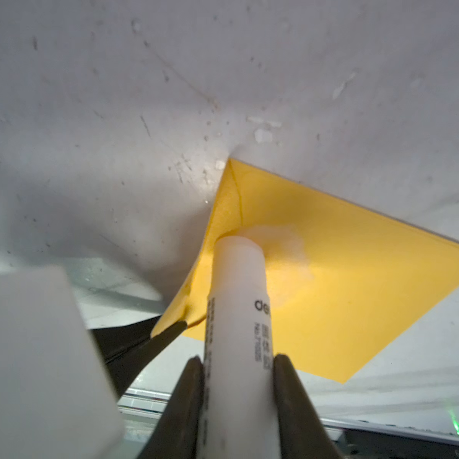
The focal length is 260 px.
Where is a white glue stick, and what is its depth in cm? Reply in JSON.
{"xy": [238, 418], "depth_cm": 7.1}
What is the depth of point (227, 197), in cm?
10.3
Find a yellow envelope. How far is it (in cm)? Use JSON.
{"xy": [358, 271], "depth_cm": 11.6}
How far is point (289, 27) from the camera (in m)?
0.07
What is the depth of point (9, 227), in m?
0.13
